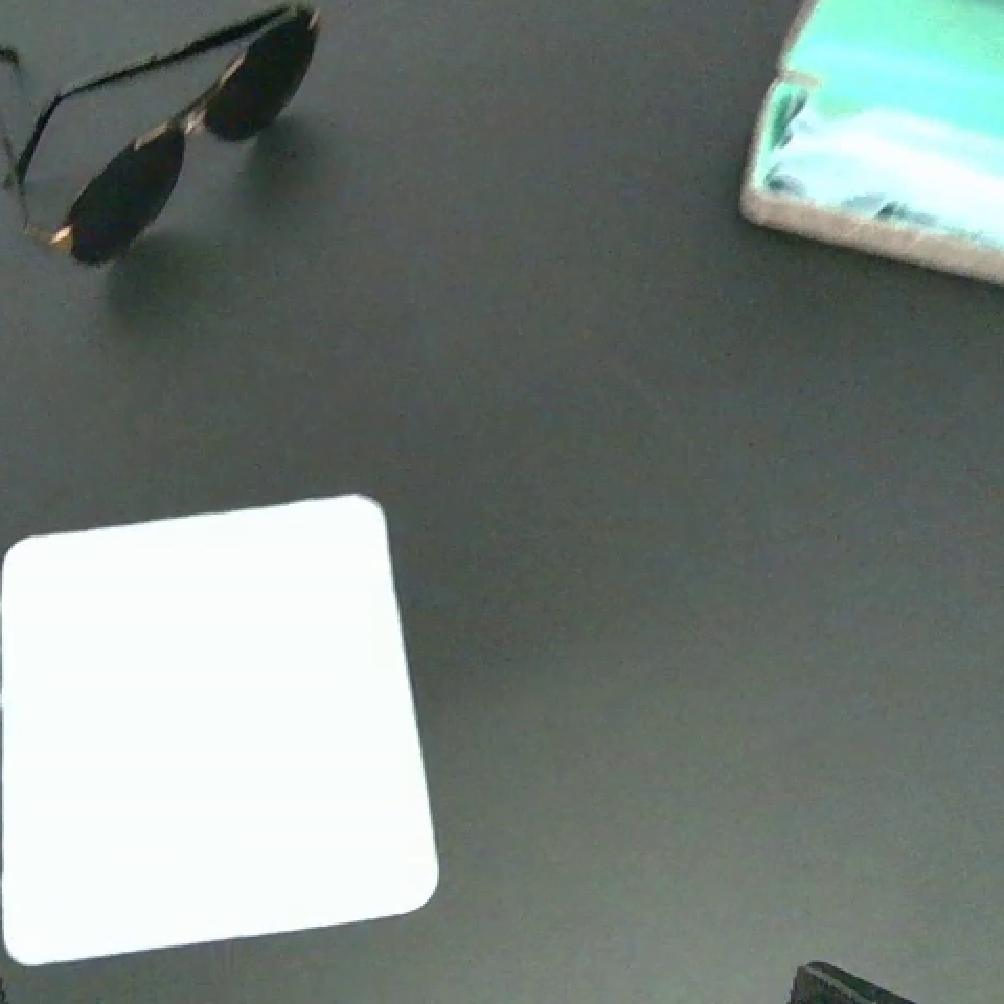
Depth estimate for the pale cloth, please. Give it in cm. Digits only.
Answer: 29.9
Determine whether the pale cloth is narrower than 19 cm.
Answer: yes
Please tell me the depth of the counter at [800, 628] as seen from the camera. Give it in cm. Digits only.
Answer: 31.3
